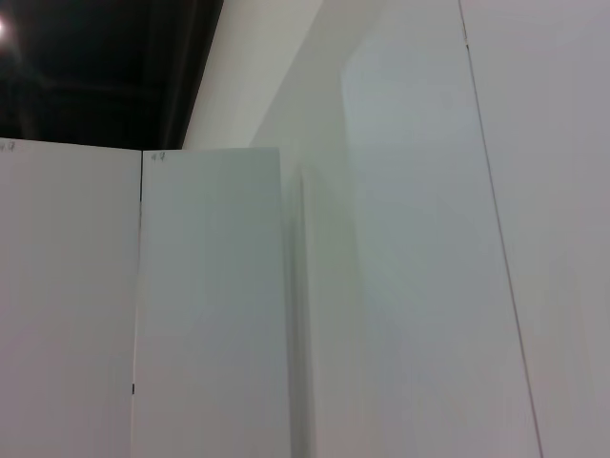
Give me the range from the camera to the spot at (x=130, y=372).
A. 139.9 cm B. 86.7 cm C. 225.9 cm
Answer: A. 139.9 cm
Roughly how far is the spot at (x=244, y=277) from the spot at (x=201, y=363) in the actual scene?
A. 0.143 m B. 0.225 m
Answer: B. 0.225 m
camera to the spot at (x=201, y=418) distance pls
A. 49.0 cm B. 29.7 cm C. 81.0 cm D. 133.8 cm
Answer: D. 133.8 cm
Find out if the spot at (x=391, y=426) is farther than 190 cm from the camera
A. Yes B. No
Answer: B. No
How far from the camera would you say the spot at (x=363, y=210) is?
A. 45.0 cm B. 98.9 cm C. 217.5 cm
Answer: B. 98.9 cm
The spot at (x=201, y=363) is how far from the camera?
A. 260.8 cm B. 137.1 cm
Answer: B. 137.1 cm
